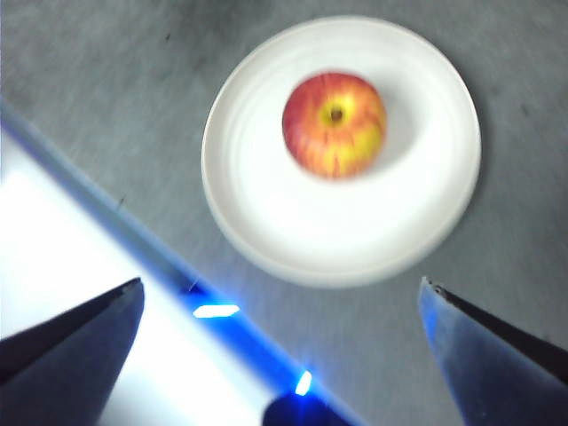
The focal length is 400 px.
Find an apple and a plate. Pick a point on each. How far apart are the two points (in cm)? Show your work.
Apple: at (334, 117), depth ≈ 24.9 cm
Plate: at (314, 231), depth ≈ 30.4 cm
Difference in the image plane ≈ 7.4 cm
Depth difference = 30.4 - 24.9 = 5.5 cm
Straight-line distance = sqrt(difference in the image plane^2 + depth difference^2) = sqrt(7.4^2 + 5.5^2) = 9.2 cm
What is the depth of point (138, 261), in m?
0.34
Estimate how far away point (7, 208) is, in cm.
38.4
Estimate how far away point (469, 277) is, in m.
0.28
